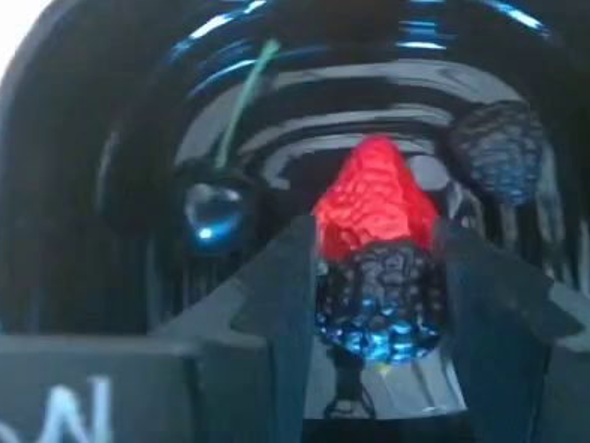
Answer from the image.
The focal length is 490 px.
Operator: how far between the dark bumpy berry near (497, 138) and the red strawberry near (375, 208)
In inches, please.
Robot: Around 1.5 inches, point to point.
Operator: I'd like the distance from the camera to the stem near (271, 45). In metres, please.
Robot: About 0.119 metres from the camera.
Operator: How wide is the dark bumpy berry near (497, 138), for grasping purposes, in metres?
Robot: About 0.022 metres.
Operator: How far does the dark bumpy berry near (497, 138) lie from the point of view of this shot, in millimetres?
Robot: Looks like 122 millimetres.
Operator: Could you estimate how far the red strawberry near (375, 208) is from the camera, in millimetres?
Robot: It's about 107 millimetres away.
